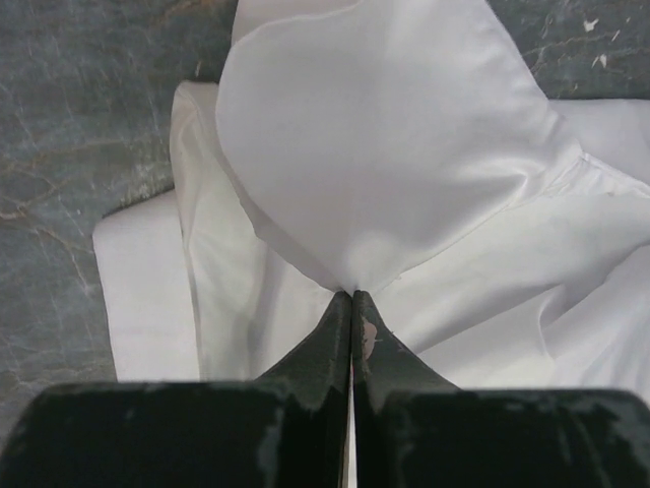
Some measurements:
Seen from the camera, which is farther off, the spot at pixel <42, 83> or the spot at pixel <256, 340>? spot at pixel <256, 340>
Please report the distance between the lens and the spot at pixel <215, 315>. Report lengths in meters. 0.258
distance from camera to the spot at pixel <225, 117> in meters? 0.195
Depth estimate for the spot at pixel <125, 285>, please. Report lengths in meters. 0.240
